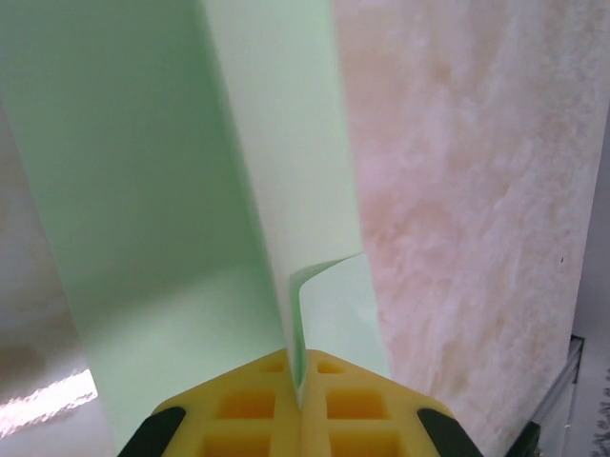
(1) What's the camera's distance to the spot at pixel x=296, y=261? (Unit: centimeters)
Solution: 13.9
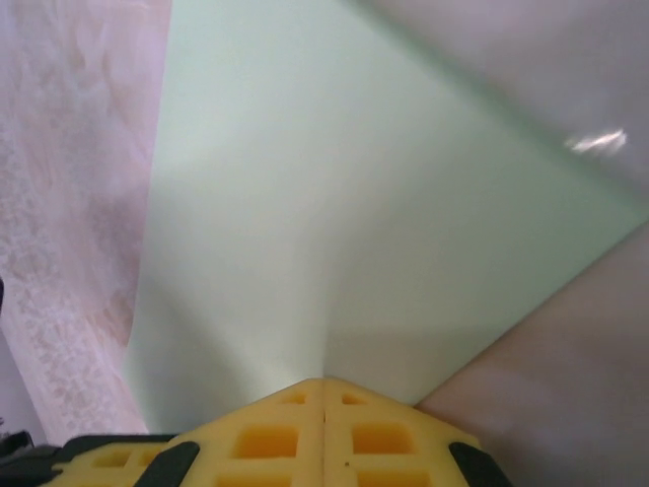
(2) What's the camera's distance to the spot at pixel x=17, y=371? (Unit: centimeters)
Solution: 51.7
